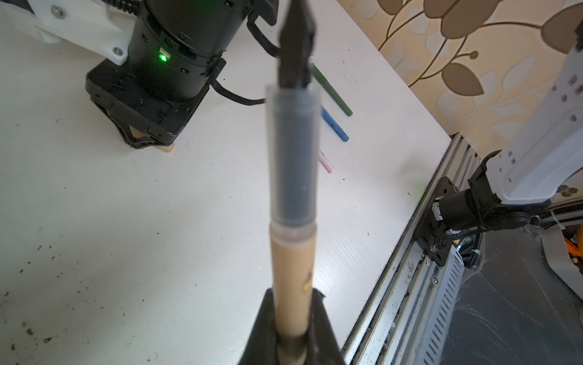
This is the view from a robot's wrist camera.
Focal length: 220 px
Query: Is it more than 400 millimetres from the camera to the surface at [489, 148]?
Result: Yes.
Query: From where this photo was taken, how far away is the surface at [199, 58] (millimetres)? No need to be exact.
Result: 150 millimetres.
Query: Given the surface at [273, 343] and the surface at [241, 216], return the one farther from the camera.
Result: The surface at [241, 216].
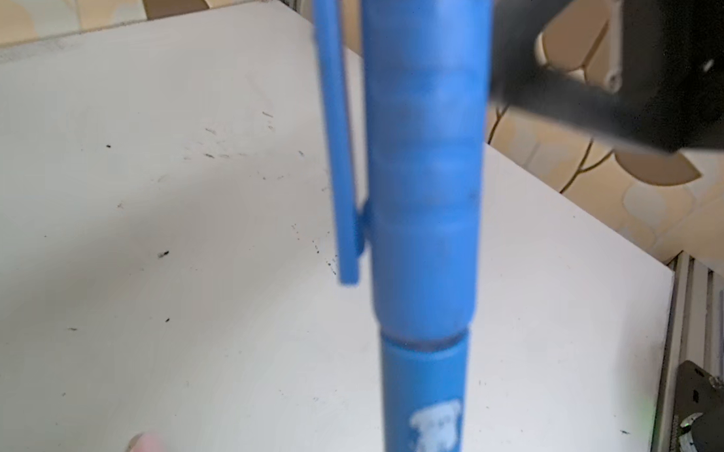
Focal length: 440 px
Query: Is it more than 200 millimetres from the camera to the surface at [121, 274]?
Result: Yes.
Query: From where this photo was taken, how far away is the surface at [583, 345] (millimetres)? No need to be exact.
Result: 407 millimetres.
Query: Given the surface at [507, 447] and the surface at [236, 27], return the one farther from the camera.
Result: The surface at [236, 27].
